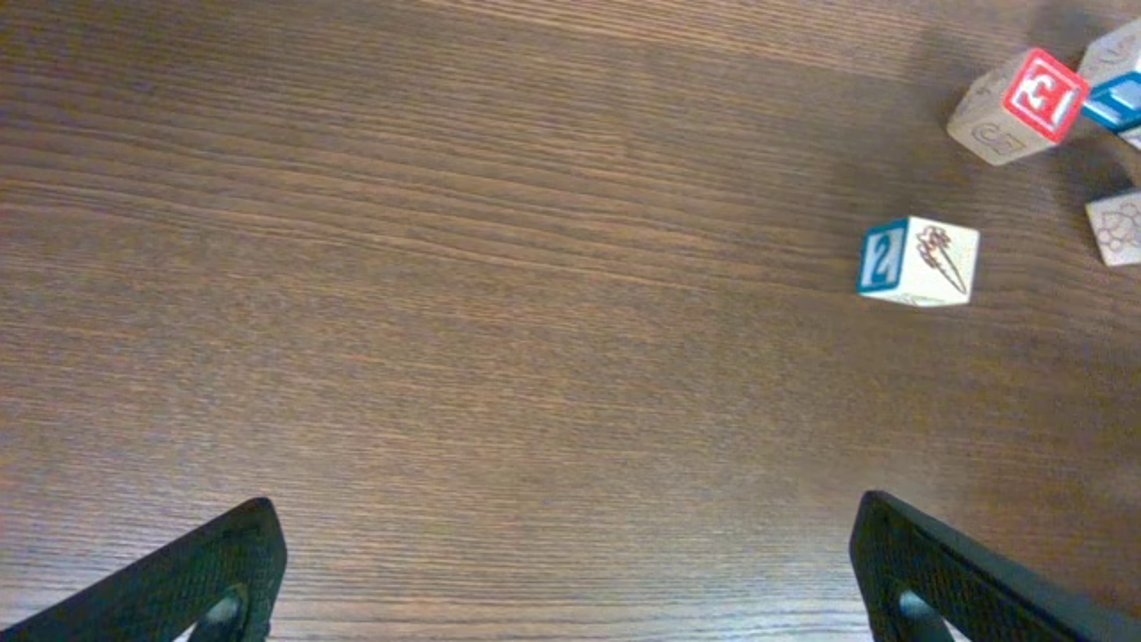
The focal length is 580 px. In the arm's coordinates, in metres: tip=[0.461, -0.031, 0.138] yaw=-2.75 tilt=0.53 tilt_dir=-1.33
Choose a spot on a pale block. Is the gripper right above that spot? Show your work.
Pale block: pixel (1115, 213)
Where the gripper would land: (536, 425)
Offset right in the image ≈ 0.256 m
Offset up in the image ≈ 0.097 m
Image right, in the arm's axes = (cos(yaw), sin(yaw)) = (cos(-2.75), sin(-2.75)) = (-0.924, -0.382)
Image up, in the arm's axes = (-sin(yaw), cos(yaw)) = (0.382, -0.924)
Move = offset right · image right + offset up · image up = 0.256 · (-0.924, -0.382) + 0.097 · (0.382, -0.924) = (-0.199, -0.187) m
New position = tip + move = (0.461, -0.031) + (-0.199, -0.187) = (0.262, -0.218) m
Distance to move = √((-0.199)² + (-0.187)²) = 0.273 m
Lined up (within 0.02 m)? 0.273 ≥ 0.02, so no
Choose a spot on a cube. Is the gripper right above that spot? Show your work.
Cube: pixel (920, 250)
Where the gripper would land: (536, 425)
Offset right in the image ≈ 0.149 m
Offset up in the image ≈ 0.073 m
Image right, in the arm's axes = (cos(yaw), sin(yaw)) = (cos(-2.75), sin(-2.75)) = (-0.924, -0.382)
Image up, in the arm's axes = (-sin(yaw), cos(yaw)) = (0.382, -0.924)
Move = offset right · image right + offset up · image up = 0.149 · (-0.924, -0.382) + 0.073 · (0.382, -0.924) = (-0.110, -0.124) m
New position = tip + move = (0.461, -0.031) + (-0.110, -0.124) = (0.351, -0.155) m
Distance to move = √((-0.110)² + (-0.124)²) = 0.166 m
Lined up (within 0.02 m)? 0.166 ≥ 0.02, so no
